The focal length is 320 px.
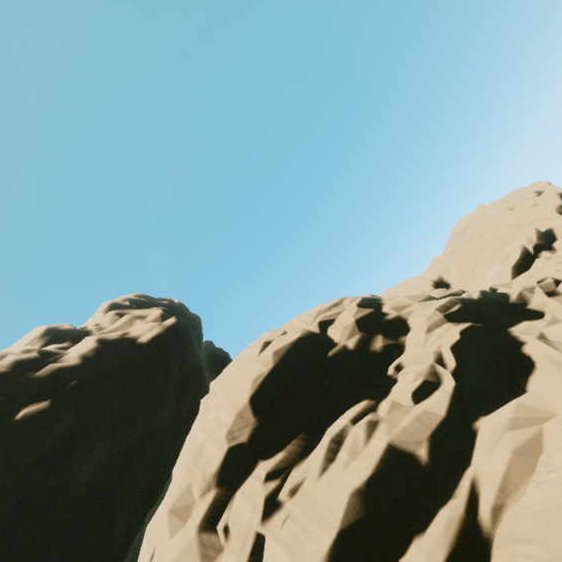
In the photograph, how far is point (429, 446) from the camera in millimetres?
10282

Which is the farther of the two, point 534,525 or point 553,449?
point 553,449

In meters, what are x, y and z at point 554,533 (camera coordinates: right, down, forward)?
(5.66, 5.25, 6.64)

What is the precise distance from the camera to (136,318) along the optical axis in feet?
111

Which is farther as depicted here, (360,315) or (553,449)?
(360,315)

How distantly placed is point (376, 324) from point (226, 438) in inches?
360

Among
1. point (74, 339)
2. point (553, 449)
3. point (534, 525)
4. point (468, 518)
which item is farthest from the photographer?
point (74, 339)

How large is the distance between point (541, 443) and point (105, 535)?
23430 mm

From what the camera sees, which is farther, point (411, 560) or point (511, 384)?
point (511, 384)

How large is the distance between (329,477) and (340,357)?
578cm

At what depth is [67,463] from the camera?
20384 mm

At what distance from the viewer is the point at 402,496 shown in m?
9.04

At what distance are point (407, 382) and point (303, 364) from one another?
4.38m

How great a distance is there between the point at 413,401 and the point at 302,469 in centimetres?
487

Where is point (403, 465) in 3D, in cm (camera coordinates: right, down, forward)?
(375, 567, 977)

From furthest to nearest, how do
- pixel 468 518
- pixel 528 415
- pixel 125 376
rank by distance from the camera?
pixel 125 376 → pixel 528 415 → pixel 468 518

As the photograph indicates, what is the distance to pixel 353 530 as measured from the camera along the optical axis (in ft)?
26.9

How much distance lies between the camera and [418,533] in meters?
8.13

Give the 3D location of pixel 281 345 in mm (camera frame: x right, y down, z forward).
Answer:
(40, 3101, 15058)

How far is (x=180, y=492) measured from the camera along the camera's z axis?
1128 centimetres

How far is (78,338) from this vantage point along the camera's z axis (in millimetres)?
31822

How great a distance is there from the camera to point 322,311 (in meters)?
18.1

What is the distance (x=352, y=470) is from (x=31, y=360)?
27847mm
